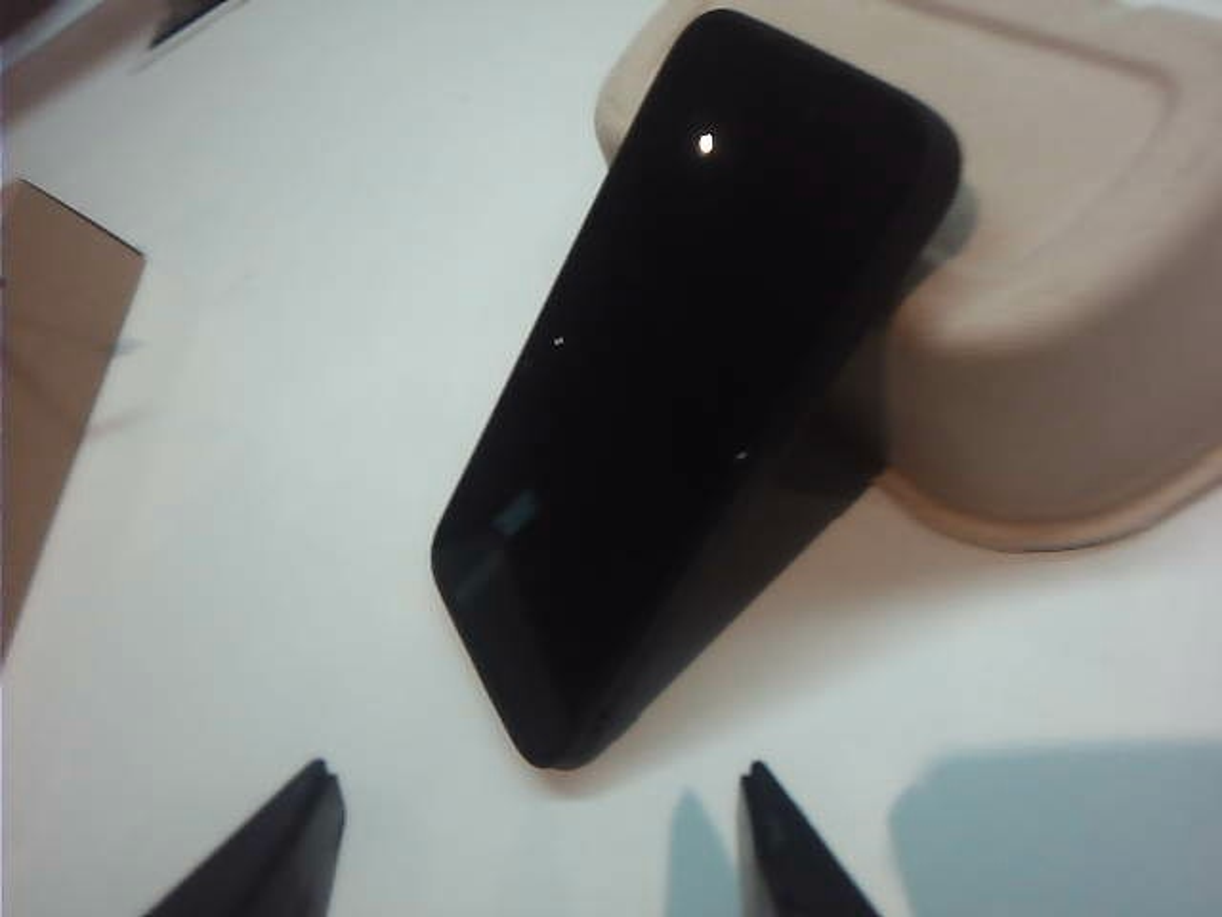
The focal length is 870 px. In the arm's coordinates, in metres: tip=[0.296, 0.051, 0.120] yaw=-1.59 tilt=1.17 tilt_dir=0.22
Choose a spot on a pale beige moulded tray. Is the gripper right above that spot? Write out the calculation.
Pale beige moulded tray: at (1070, 325)
Going straight down, the gripper lands at: (822, 891)
Gap right in the image ~ 0.067 m
Gap up in the image ~ 0.078 m
Image right, in the arm's axes = (cos(yaw), sin(yaw)) = (cos(-1.59), sin(-1.59)) = (-0.019, -1.000)
Image up, in the arm's axes = (-sin(yaw), cos(yaw)) = (1.000, -0.019)
Move = gap right * image right + gap up * image up = 0.067 * (-0.019, -1.000) + 0.078 * (1.000, -0.019) = (0.077, -0.068) m
New position = tip + move = (0.296, 0.051) + (0.077, -0.068) = (0.373, -0.017) m
Distance to move = sqrt(0.077**2 + (-0.068)**2) = 0.103 m
Lined up (within 0.02 m)? 0.103 >= 0.02, so no
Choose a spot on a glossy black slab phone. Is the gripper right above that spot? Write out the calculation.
Glossy black slab phone: at (688, 383)
Going straight down, the gripper lands at: (822, 891)
Gap right in the image ~ -0.003 m
Gap up in the image ~ 0.089 m
Image right, in the arm's axes = (cos(yaw), sin(yaw)) = (cos(-1.59), sin(-1.59)) = (-0.019, -1.000)
Image up, in the arm's axes = (-sin(yaw), cos(yaw)) = (1.000, -0.019)
Move = gap right * image right + gap up * image up = -0.003 * (-0.019, -1.000) + 0.089 * (1.000, -0.019) = (0.089, 0.001) m
New position = tip + move = (0.296, 0.051) + (0.089, 0.001) = (0.385, 0.052) m
Distance to move = sqrt(0.089**2 + 0.001**2) = 0.089 m
Lined up (within 0.02 m)? 0.089 >= 0.02, so no
